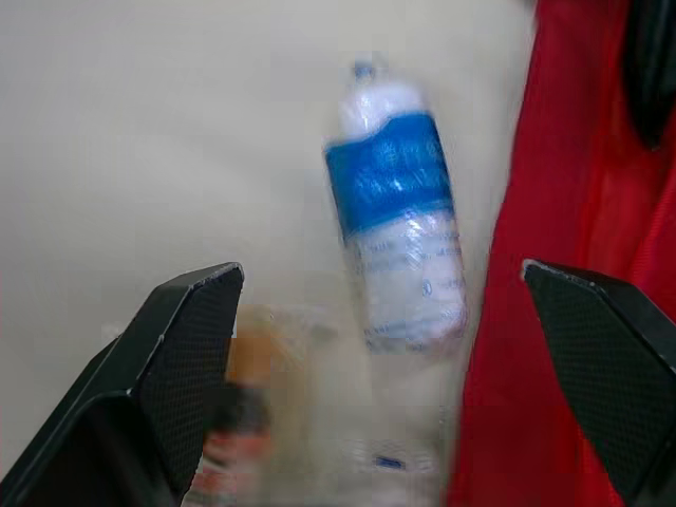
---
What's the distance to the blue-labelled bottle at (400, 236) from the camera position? It's 0.130 meters away.
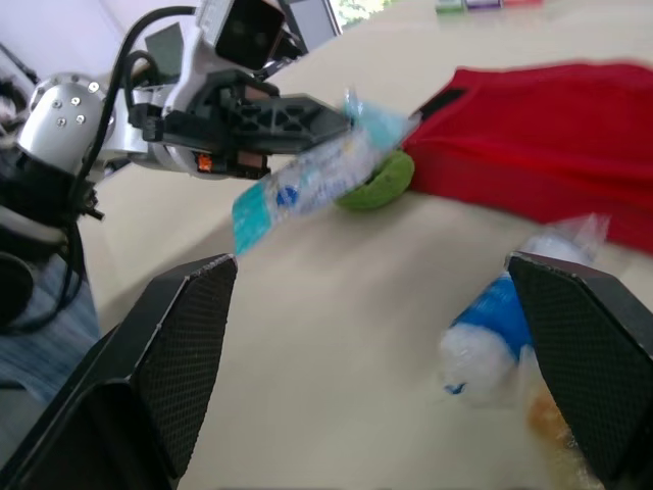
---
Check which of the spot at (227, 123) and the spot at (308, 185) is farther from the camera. Farther: the spot at (227, 123)
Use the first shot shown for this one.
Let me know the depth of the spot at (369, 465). Close to 0.138 meters.
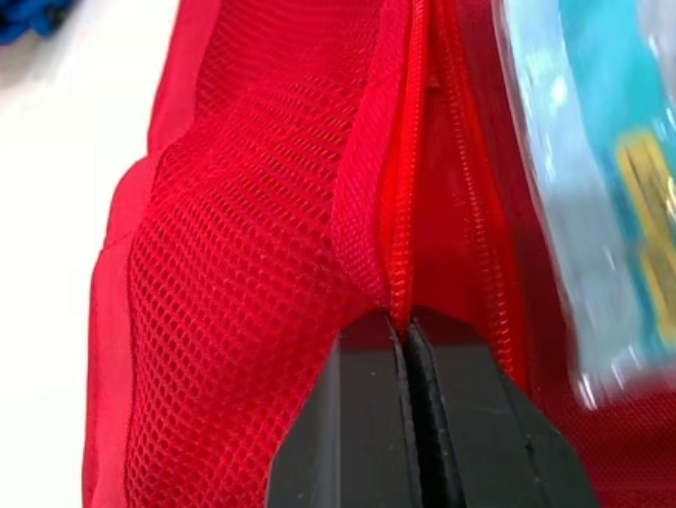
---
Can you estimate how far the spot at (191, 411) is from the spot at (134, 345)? approx 0.031 meters
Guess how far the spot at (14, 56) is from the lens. Looks like 0.396 meters.
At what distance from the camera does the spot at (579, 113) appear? Estimated at 0.103 meters.
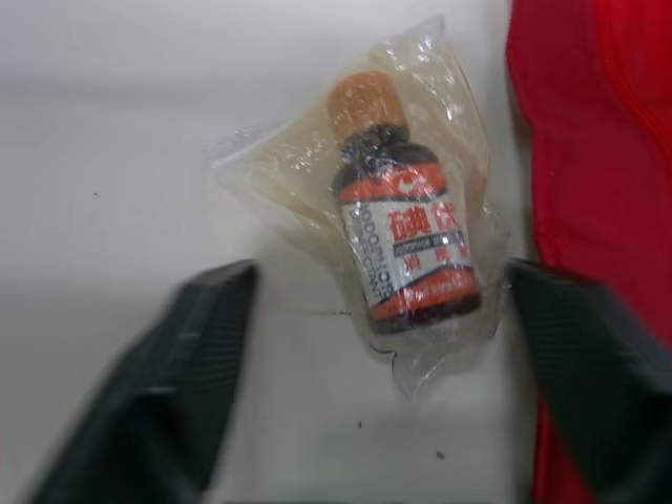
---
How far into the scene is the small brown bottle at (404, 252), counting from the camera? 0.088 meters.
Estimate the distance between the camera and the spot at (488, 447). 0.096 meters.
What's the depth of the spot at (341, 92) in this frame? 0.101 meters or so.
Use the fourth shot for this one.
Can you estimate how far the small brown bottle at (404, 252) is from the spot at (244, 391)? Looks like 0.048 meters.
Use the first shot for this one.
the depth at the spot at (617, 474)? It's 0.068 meters away.
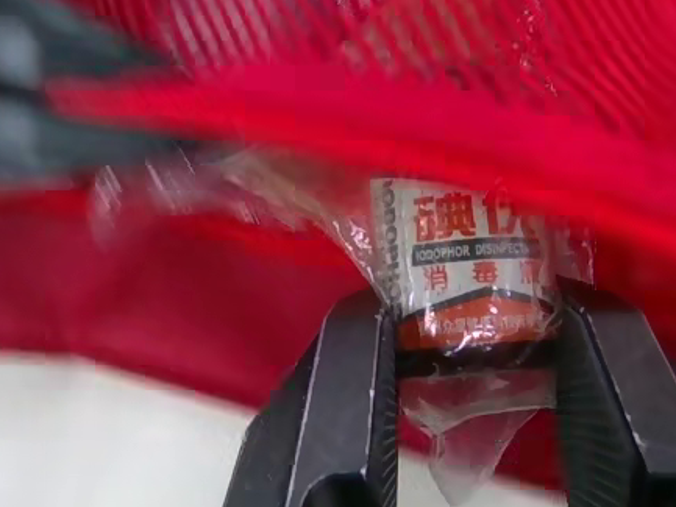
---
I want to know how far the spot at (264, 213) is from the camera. The depth is 0.108 meters.
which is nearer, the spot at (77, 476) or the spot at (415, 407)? That's the spot at (415, 407).
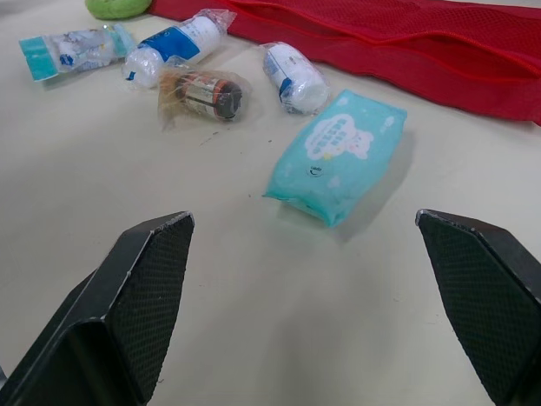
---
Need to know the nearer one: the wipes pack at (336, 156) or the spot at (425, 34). It's the wipes pack at (336, 156).
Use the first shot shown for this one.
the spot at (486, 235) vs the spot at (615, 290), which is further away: The spot at (486, 235) is more distant.
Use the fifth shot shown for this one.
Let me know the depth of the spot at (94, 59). Roughly 0.098 meters from the viewpoint.
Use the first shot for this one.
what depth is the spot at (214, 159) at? Depth: 0.143 meters.
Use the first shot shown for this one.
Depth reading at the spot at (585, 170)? The depth is 0.158 meters.
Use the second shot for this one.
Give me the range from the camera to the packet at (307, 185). I'd estimate 0.178 meters.
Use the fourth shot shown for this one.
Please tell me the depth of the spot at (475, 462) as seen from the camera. It's 0.095 meters away.
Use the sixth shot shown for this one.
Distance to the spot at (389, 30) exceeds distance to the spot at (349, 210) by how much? Close to 0.131 meters.
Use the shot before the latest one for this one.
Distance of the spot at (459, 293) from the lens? It's 0.081 meters away.
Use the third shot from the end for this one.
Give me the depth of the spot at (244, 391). Depth: 0.092 meters.
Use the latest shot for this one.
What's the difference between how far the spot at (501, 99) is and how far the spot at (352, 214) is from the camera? That's about 0.047 meters.
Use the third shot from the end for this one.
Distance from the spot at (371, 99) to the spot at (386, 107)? ~0.004 meters
